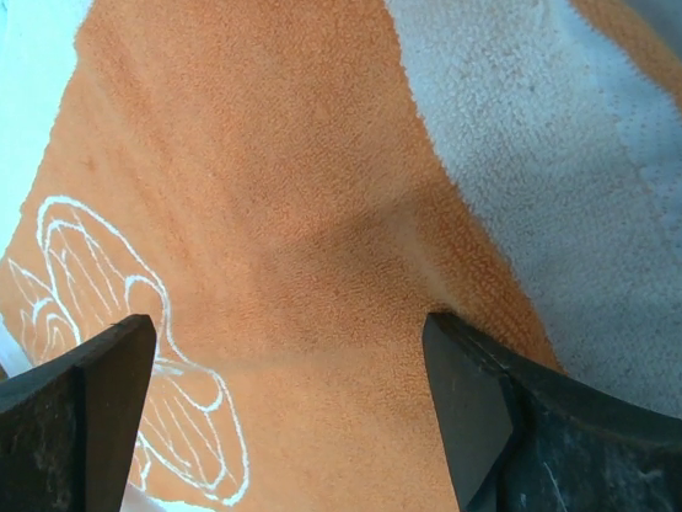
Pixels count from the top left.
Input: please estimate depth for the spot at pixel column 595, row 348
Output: It's roughly 12.4 cm from the lens.
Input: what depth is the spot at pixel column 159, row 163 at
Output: Its depth is about 20.3 cm.
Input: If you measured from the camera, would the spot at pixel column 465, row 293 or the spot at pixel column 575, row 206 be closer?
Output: The spot at pixel column 575, row 206.
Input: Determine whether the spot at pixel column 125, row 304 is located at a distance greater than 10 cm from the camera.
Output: Yep
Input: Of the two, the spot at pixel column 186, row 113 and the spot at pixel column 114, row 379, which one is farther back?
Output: The spot at pixel column 186, row 113 is more distant.
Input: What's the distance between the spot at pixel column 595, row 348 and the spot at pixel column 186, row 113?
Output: Estimated: 14.3 cm.
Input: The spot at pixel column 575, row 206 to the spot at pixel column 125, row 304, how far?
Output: Around 24.4 cm.
